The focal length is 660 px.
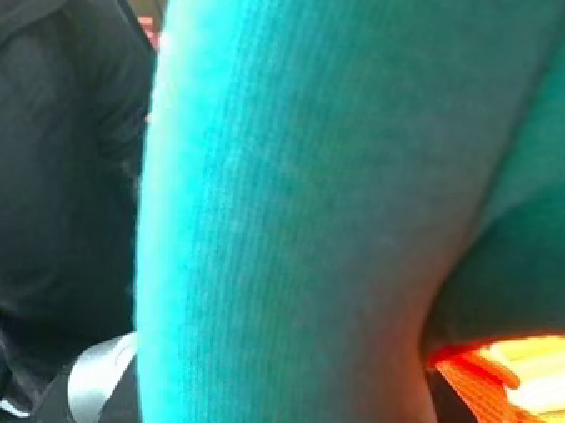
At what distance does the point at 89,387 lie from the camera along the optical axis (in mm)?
373

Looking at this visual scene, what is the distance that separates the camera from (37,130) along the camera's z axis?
1.717 feet

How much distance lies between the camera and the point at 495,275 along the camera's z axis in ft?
0.194

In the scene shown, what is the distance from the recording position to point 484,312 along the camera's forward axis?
6.0cm

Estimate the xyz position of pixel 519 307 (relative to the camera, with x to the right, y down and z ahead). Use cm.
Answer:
(2.1, 0.8, 6.0)

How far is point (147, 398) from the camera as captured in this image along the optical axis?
2.09 inches

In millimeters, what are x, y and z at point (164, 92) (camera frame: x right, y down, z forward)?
(-9, -9, 49)

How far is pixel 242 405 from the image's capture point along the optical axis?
0.052 meters

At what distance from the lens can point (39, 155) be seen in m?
0.526

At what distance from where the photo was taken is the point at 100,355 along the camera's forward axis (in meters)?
0.391

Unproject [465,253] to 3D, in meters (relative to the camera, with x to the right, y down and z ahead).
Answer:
(0.016, 0.004, 0.058)

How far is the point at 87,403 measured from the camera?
1.204ft
